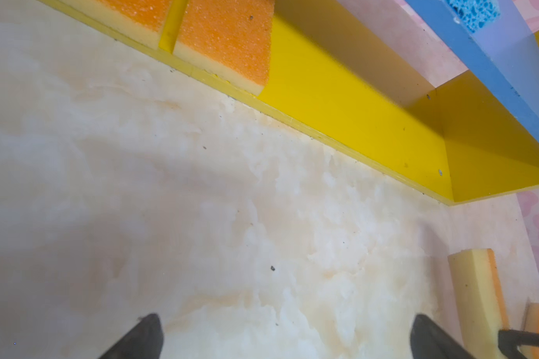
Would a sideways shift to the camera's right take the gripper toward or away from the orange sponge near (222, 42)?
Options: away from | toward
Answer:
away from
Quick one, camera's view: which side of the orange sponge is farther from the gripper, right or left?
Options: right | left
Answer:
left
